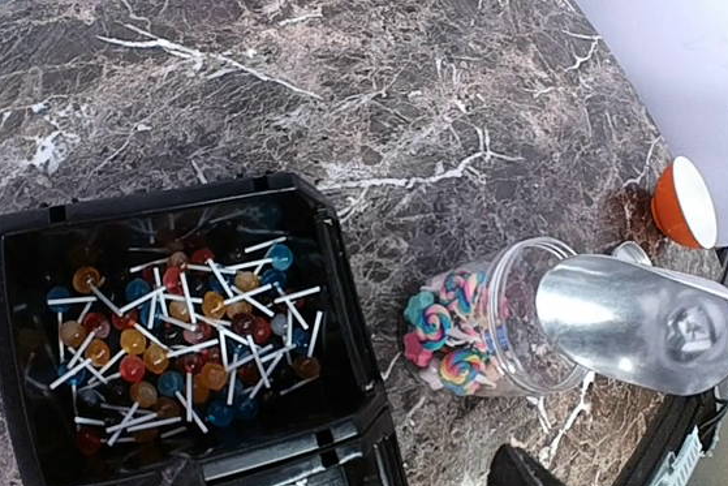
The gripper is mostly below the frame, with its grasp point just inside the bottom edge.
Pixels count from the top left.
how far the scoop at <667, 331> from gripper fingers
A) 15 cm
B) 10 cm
A)
